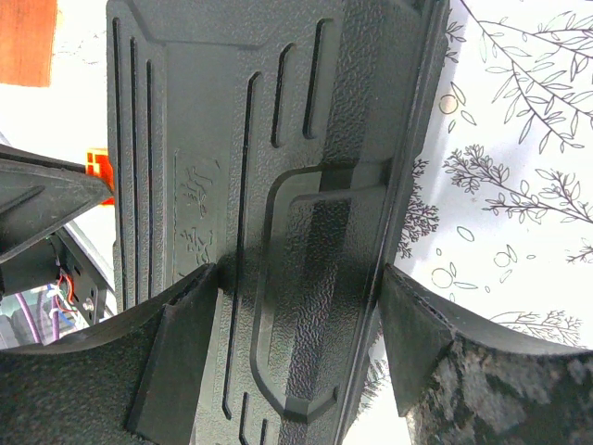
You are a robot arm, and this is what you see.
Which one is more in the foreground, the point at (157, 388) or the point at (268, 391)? point at (157, 388)
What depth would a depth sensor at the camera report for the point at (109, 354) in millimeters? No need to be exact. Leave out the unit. 64
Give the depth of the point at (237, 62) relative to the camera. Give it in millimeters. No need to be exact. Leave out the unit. 116
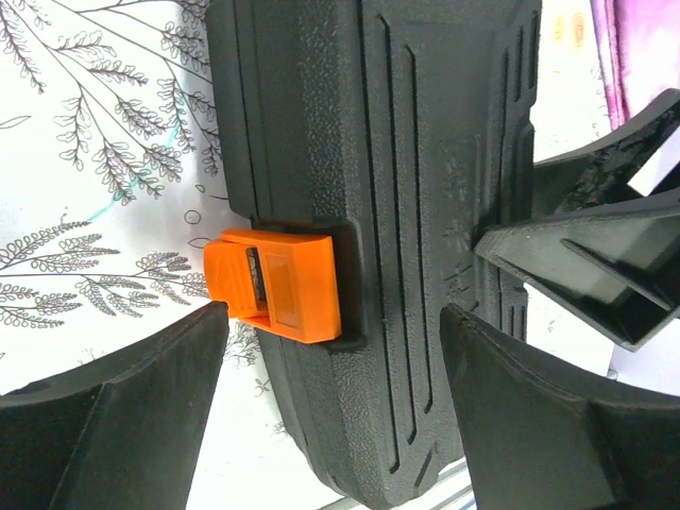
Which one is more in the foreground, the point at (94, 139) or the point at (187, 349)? point at (187, 349)
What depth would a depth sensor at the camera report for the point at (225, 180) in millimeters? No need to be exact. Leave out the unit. 168
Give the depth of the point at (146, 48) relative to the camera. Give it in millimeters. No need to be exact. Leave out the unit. 140
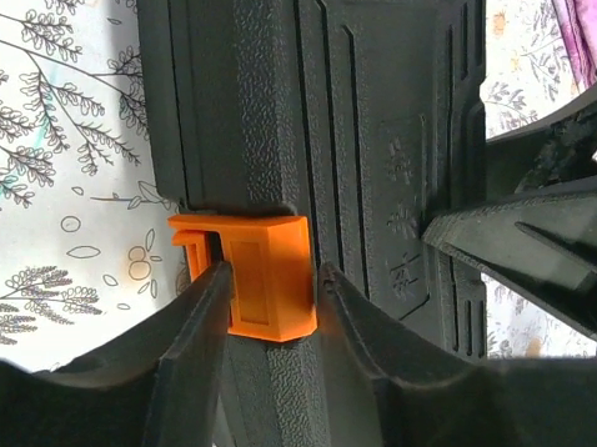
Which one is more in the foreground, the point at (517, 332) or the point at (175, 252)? point at (175, 252)
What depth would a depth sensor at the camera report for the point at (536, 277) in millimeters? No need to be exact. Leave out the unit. 200
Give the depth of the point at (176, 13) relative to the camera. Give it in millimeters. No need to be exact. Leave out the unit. 142
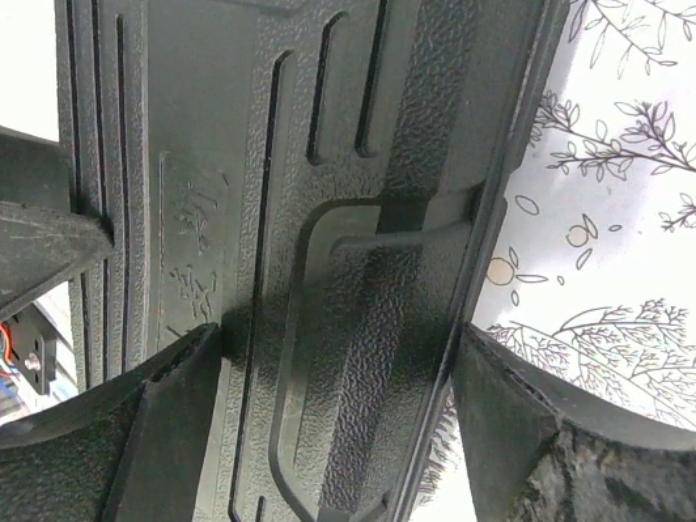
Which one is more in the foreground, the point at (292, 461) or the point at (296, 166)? point at (296, 166)
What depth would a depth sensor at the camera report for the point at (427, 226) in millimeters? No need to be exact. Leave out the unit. 105
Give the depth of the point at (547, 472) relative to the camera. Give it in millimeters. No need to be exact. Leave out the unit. 76
